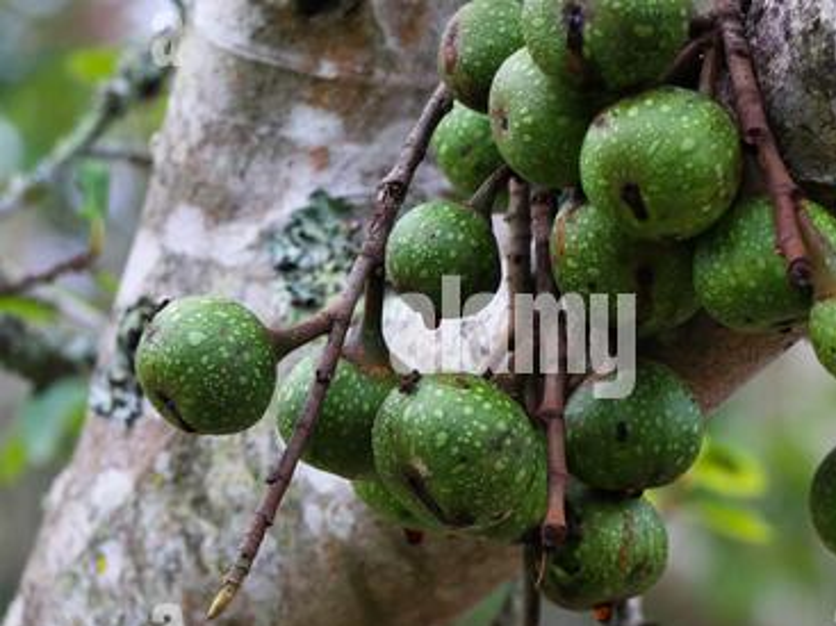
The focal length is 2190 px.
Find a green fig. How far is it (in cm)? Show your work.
Position in the image: (459, 454)
Edge pixels: (386, 401), (536, 508)
Size in pixels = √((536 − 386)² + (508 − 401)²) = 184 px
Physical size ≈ 3.2 cm
Distance = focal length × physical size / size in pixels = 2190 × 3.2 / 184 = 38.1 cm
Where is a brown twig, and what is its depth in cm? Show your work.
Position in the image: (335, 335)
Edge pixels: (212, 618), (440, 85)
Size in pixels = √((440 − 212)² + (618 − 85)²) = 580 px
Physical size ≈ 10.5 cm
Distance = focal length × physical size / size in pixels = 2190 × 10.5 / 580 = 39.6 cm
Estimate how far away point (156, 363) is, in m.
0.397
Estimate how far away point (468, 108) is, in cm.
42.1
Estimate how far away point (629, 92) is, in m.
0.385
